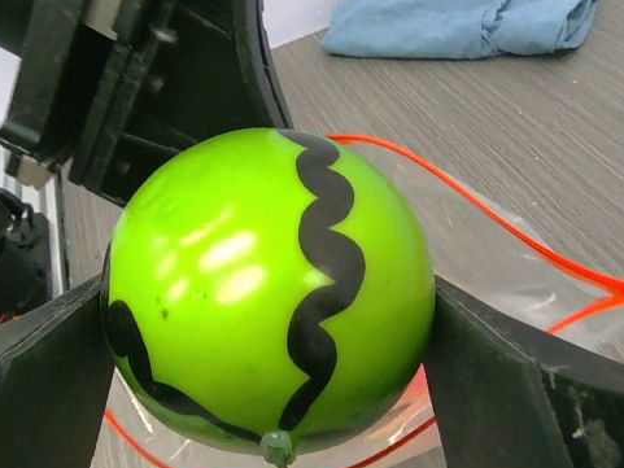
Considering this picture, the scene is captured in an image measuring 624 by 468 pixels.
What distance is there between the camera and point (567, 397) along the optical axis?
0.07 meters

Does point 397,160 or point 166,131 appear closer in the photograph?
point 166,131

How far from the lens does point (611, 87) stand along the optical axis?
0.52m

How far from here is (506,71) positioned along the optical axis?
560 millimetres

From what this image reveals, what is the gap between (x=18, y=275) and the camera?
439 millimetres

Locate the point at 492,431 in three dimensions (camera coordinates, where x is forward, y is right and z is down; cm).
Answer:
(9.9, 3.4, 3.7)

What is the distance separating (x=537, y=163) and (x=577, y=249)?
0.10 metres

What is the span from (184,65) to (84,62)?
0.03 metres

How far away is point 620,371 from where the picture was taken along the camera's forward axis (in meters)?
0.08

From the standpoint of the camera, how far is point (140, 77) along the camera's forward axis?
0.427 ft

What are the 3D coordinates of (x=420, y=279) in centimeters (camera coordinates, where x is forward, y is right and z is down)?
(11.2, 2.3, 1.0)

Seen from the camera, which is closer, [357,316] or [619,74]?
[357,316]

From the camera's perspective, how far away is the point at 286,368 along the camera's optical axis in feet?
0.31

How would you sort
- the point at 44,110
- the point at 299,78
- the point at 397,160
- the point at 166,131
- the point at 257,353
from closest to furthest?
the point at 257,353, the point at 44,110, the point at 166,131, the point at 397,160, the point at 299,78

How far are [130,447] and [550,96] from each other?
1.645 feet

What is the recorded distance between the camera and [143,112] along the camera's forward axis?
0.14m

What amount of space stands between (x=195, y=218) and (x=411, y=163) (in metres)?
0.42

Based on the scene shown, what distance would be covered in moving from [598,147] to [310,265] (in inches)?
18.25

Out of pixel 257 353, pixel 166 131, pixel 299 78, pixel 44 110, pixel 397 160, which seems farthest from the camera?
pixel 299 78

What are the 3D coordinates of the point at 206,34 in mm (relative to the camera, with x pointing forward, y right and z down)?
(132, -28, -53)

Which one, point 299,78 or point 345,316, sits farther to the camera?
point 299,78

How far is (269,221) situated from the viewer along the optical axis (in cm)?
9.9
